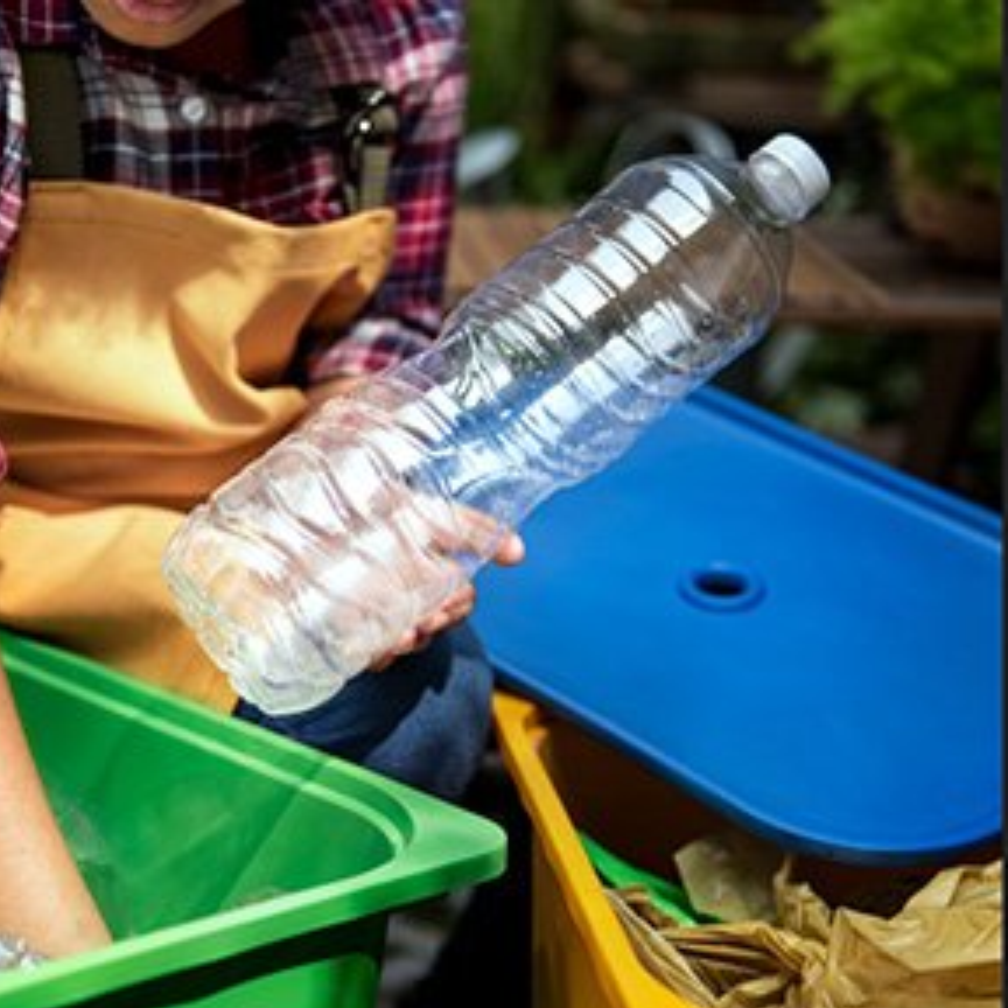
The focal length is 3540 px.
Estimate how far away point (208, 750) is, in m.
1.53
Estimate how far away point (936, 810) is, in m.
1.61
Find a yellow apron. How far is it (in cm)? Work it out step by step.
Location: (138, 400)
Edge pixels: (47, 638), (222, 211)
Apparent size = √((222 − 47)² + (638 − 211)²) = 461 px
Real size ≈ 21.0 cm
Depth = focal length × real size / apparent size = 3540 × 21.0 / 461 = 161.3 cm
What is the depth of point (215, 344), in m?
1.62
